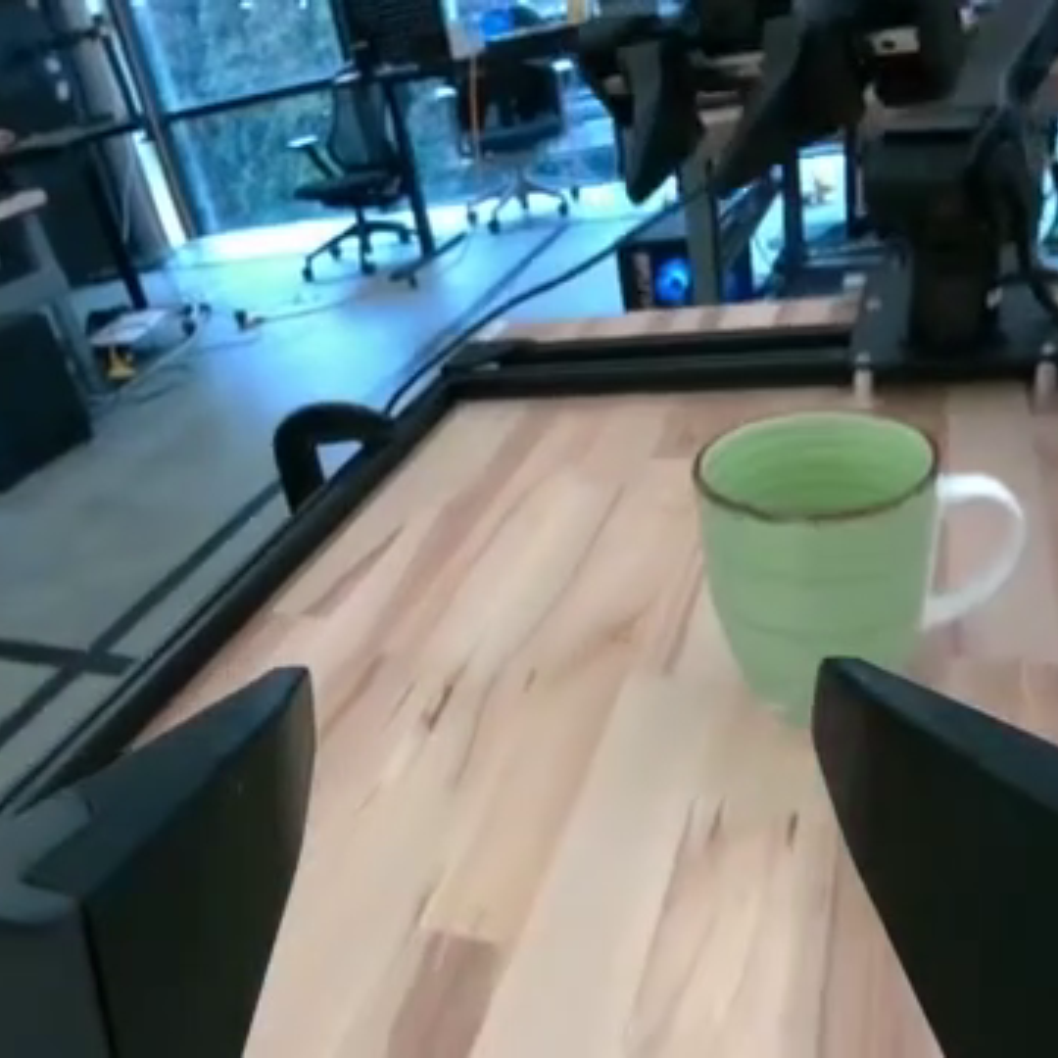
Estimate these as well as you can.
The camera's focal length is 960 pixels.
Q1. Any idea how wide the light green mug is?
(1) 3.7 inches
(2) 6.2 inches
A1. (1)

